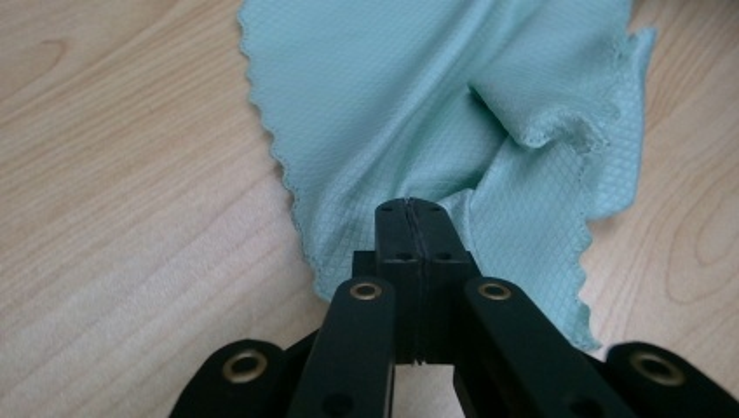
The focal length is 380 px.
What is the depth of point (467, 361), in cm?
7.0
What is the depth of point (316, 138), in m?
0.140
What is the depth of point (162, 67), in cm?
14.6
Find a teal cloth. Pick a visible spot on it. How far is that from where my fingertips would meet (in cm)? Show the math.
Where the fingertips would meet: pixel (403, 230), depth ≈ 11.2 cm
Teal cloth: pixel (457, 103), depth ≈ 14.2 cm
Ahead = object depth - fingertip depth = 14.2 - 11.2 = 3.0 cm
Right of the fingertips ≈ 2.3 cm
Down from the fingertips ≈ -4.6 cm
Straight-line distance = √(ahead² + right² + down²) = √(3.0² + 2.3² + (-4.6)²) = 6.0 cm
